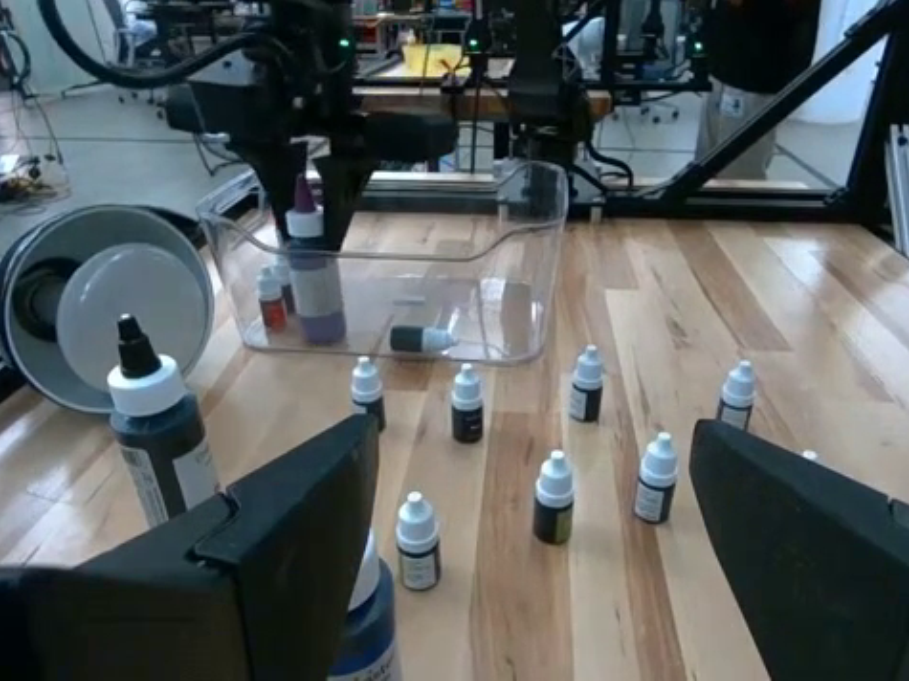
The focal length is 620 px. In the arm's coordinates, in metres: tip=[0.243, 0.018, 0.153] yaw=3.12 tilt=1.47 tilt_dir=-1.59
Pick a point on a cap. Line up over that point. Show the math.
Cap: pixel (416, 515)
Spot straight below the gripper: below the image
Offset right in the image: about -0.044 m
Offset up in the image: about 0.115 m
Image right, in the arm's axes = (cos(yaw), sin(yaw)) = (cos(3.12), sin(3.12)) = (-1.000, 0.022)
Image up, in the arm's axes = (-sin(yaw), cos(yaw)) = (-0.022, -1.000)
Move = offset right * image right + offset up * image up = -0.044 * (-1.000, 0.022) + 0.115 * (-0.022, -1.000) = (0.041, -0.116) m
Goal = tip + move = (0.243, 0.018) + (0.041, -0.116) = (0.284, -0.098) m
Distance to move = sqrt(0.041^2 + (-0.116)^2) = 0.123 m
Lined up before moving (within 0.02 m)? 0.123 >= 0.02, so no
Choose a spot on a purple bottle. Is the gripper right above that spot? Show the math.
Purple bottle: pixel (314, 266)
Spot straight below the gripper: below the image
Offset right in the image: about -0.135 m
Offset up in the image: about 0.317 m
Image right, in the arm's axes = (cos(yaw), sin(yaw)) = (cos(3.12), sin(3.12)) = (-1.000, 0.022)
Image up, in the arm's axes = (-sin(yaw), cos(yaw)) = (-0.022, -1.000)
Move = offset right * image right + offset up * image up = -0.135 * (-1.000, 0.022) + 0.317 * (-0.022, -1.000) = (0.128, -0.320) m
Goal = tip + move = (0.243, 0.018) + (0.128, -0.320) = (0.371, -0.302) m
Distance to move = sqrt(0.128^2 + (-0.320)^2) = 0.345 m
Lined up (within 0.02 m)? 0.345 >= 0.02, so no
